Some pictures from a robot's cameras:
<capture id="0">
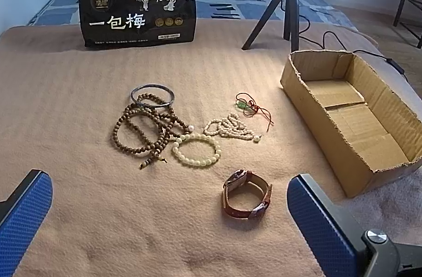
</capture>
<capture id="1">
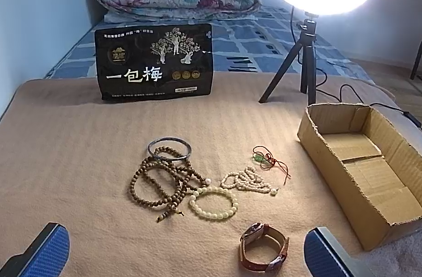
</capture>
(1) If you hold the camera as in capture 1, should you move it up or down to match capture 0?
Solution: down
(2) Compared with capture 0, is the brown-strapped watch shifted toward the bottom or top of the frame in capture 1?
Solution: bottom
